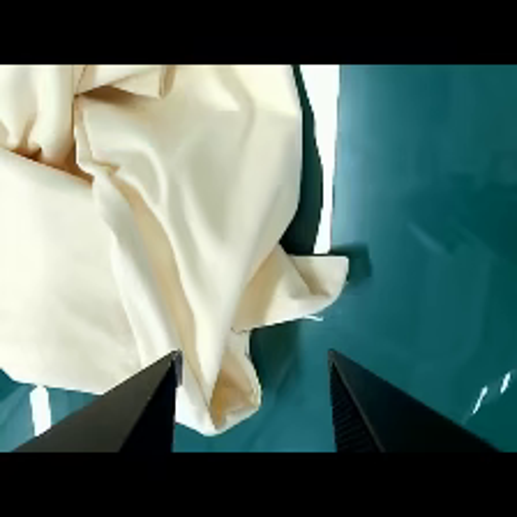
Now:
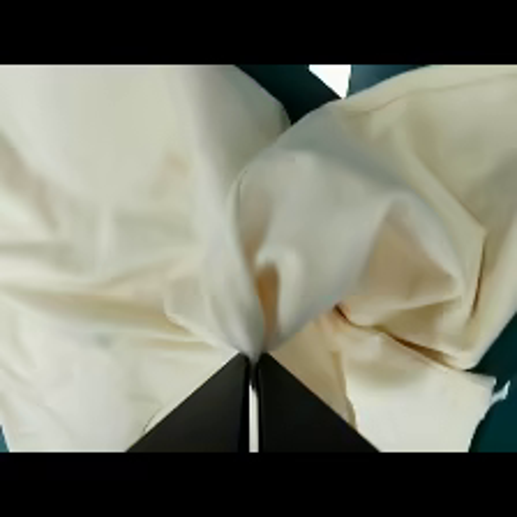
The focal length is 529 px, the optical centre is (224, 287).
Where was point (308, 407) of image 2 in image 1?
on the gripper
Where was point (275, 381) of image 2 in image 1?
on the gripper
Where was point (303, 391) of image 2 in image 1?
on the gripper
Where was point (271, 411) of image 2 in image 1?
on the gripper
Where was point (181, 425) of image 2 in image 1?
on the gripper
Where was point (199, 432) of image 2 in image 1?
on the gripper
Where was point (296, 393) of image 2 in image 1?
on the gripper
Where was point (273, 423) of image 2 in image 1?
on the gripper
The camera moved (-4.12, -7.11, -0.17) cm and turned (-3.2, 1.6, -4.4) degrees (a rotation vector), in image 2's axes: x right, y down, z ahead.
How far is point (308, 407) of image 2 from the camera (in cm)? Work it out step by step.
In image 1: it moves with the camera, so can't triangulate
Depth ≈ 12.4 cm
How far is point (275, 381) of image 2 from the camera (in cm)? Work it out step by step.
In image 1: it moves with the camera, so can't triangulate
Depth ≈ 14.2 cm
